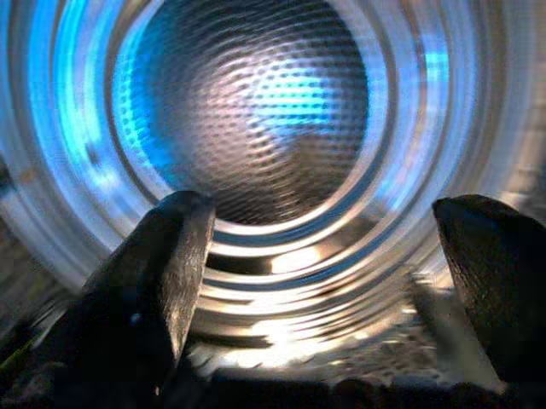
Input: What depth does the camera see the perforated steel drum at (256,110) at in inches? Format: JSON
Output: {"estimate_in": 16}
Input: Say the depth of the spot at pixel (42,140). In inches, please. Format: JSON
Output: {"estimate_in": 16}
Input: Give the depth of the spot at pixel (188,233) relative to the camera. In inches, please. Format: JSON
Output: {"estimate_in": 3}
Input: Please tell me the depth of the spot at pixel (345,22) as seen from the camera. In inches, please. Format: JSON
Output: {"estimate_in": 15}
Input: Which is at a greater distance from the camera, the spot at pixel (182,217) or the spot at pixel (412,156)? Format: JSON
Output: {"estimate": "spot at pixel (412,156)"}
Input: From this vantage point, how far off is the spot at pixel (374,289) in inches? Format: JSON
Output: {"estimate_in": 17}
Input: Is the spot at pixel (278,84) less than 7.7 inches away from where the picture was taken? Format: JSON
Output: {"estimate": false}
